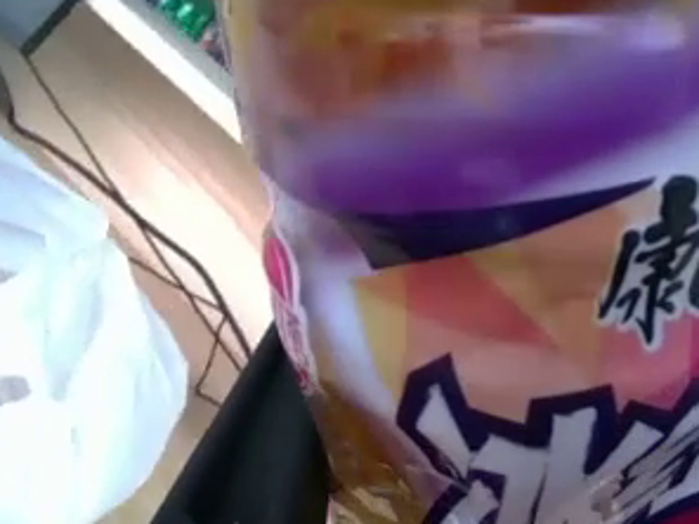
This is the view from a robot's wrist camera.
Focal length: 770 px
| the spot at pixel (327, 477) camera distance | 9.6 cm |
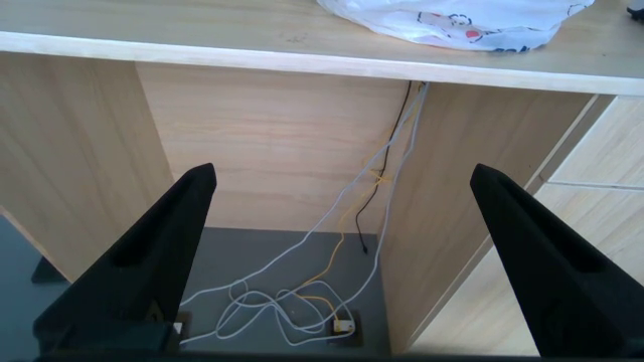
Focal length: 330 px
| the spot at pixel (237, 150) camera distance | 103.7 cm |
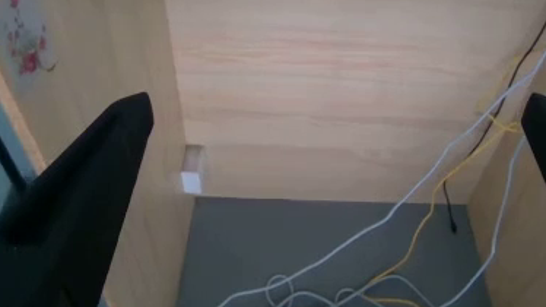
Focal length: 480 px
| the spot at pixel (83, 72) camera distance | 55.7 cm |
